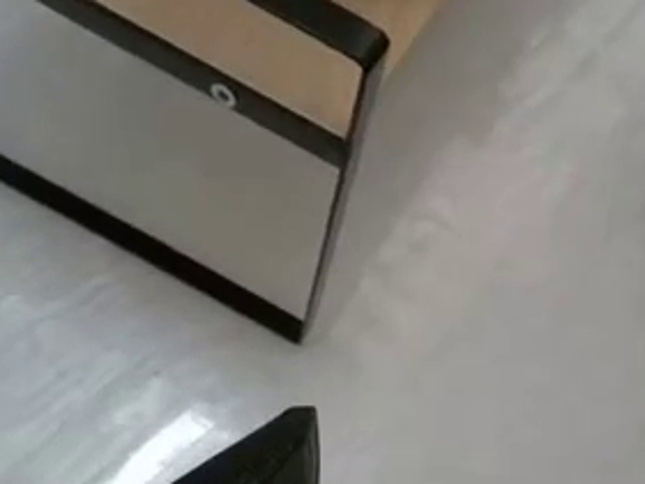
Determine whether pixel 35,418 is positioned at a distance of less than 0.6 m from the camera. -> yep
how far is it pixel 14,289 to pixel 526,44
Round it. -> approx. 0.29 m
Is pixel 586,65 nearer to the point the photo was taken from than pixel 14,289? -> nope
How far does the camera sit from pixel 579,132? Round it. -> approx. 0.40 m
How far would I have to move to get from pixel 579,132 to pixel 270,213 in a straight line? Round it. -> approx. 0.18 m
